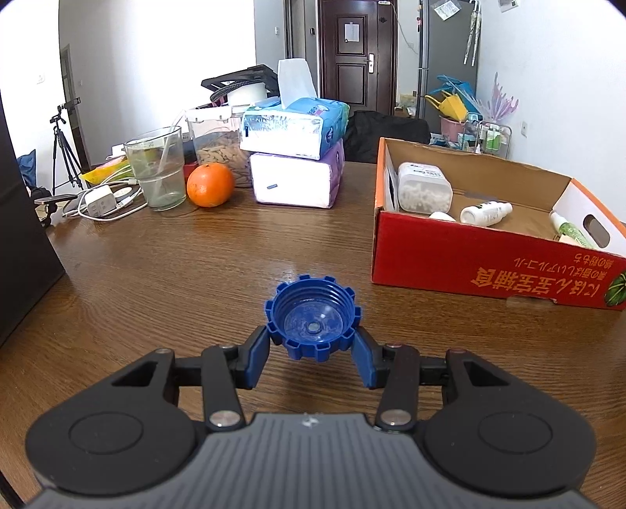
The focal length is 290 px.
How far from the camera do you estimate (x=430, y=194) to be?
326 mm

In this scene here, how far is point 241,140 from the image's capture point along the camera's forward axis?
0.331 meters

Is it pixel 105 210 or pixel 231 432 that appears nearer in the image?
pixel 231 432

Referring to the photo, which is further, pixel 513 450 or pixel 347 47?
pixel 347 47

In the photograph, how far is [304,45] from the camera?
3.118 meters

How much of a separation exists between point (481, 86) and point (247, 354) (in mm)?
2870

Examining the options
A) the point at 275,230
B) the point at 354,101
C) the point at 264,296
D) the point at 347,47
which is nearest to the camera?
the point at 264,296

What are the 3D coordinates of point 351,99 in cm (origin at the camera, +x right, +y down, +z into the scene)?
(62.8, -251.5, 403.4)

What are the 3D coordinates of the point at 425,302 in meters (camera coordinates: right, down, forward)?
(0.095, 0.034, 0.229)

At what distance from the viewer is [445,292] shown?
9.28 inches

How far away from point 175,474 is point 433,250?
0.699 feet

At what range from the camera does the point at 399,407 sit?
2.49 inches

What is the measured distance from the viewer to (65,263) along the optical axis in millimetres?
288

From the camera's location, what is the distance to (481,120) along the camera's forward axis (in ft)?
5.660

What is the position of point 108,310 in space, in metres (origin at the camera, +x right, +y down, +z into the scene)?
(-0.192, 0.047, 0.226)

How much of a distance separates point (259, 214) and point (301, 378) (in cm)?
22.4

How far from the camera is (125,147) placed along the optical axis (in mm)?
315

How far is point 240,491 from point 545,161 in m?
1.680

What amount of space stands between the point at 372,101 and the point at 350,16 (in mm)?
1457

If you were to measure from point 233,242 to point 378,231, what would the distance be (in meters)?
0.163

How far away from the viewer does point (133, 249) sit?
303mm

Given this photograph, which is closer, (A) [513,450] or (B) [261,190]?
(A) [513,450]

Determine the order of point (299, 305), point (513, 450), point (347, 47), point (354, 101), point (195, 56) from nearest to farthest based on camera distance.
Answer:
point (513, 450)
point (299, 305)
point (195, 56)
point (347, 47)
point (354, 101)
